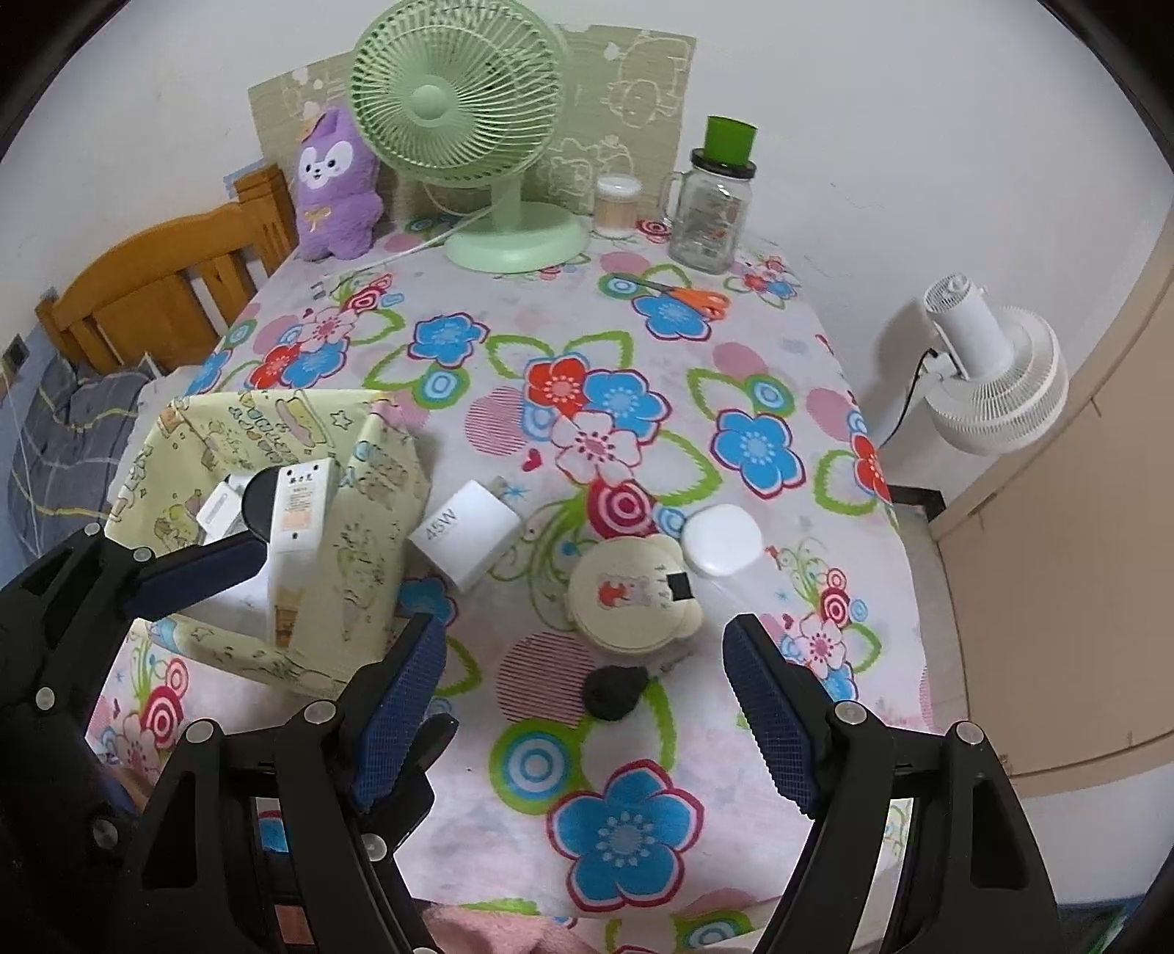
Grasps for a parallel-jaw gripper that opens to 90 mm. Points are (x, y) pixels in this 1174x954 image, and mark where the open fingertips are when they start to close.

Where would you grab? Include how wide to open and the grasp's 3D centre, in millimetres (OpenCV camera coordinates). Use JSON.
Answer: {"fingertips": [[646, 522], [697, 652]], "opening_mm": 90, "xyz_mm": [54, 51, 272]}

